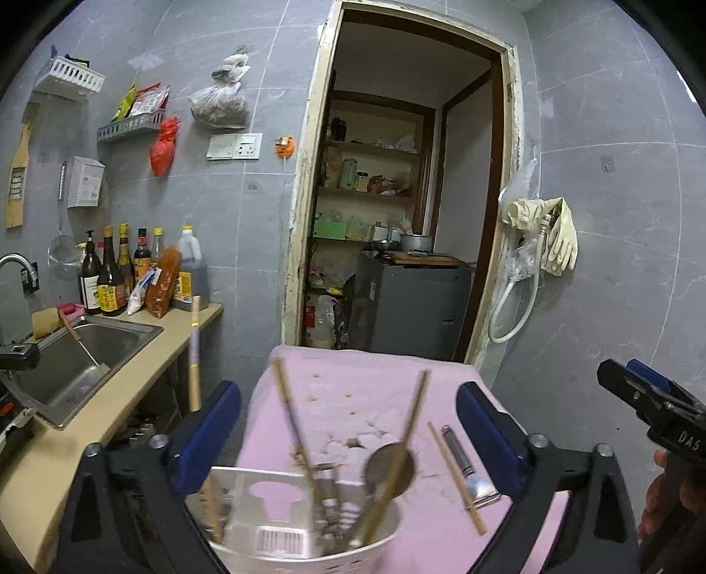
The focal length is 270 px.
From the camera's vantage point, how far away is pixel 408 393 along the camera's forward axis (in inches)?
19.86

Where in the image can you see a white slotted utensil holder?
(309, 539)

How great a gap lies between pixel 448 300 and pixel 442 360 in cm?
33.4

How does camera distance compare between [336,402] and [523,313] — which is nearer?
[336,402]

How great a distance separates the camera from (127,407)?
318 mm

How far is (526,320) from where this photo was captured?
2.768 feet

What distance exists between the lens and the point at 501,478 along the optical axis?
6.4 cm

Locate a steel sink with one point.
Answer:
(55,368)

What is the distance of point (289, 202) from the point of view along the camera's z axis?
0.747m

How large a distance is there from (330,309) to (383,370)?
4.025 ft

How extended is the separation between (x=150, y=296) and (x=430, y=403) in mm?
783

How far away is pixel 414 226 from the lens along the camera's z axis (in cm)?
197.3

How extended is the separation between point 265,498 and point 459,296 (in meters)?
1.262

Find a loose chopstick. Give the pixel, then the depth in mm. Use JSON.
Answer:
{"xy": [457, 479], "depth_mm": 302}

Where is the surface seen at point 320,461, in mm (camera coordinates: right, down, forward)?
(-38, 209, 328)

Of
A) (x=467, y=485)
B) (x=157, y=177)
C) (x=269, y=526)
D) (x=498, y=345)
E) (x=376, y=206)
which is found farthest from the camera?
(x=376, y=206)

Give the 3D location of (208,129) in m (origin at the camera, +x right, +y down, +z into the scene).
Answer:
(-0.437, -0.556, 0.629)

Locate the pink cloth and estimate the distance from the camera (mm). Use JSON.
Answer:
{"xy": [353, 389], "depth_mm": 495}

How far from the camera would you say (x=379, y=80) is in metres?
1.535

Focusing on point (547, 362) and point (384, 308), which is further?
point (384, 308)

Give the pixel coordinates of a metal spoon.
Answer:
(391, 468)

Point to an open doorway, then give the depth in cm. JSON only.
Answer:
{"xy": [397, 221], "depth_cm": 206.9}

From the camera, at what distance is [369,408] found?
449 mm
